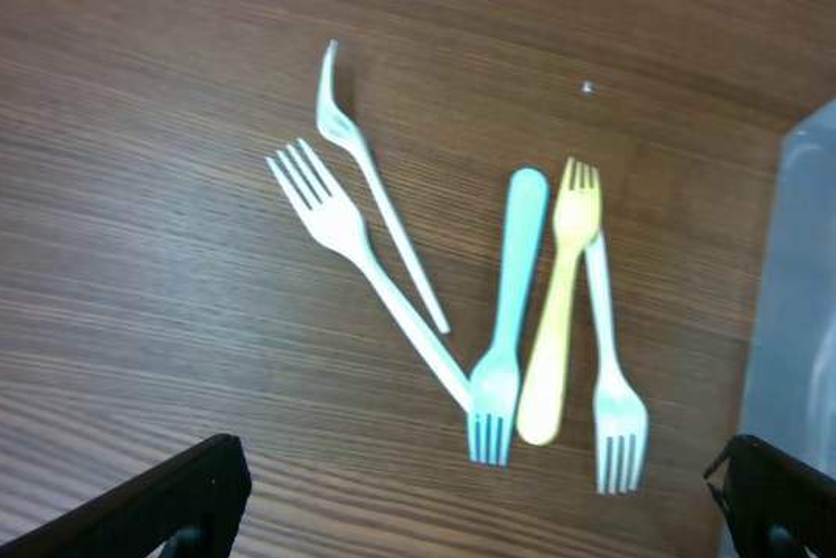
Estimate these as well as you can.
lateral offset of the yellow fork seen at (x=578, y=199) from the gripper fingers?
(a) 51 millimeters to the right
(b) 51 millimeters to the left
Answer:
(a)
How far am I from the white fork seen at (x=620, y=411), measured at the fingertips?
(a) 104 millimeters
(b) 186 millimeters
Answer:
(b)
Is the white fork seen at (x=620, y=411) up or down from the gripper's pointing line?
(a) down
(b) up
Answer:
(a)
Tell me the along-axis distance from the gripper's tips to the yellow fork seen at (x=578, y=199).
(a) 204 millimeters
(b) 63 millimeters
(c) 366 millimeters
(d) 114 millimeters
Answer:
(a)
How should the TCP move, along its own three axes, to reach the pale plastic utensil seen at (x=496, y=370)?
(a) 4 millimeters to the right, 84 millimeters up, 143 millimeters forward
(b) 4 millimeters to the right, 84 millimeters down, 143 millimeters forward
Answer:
(b)
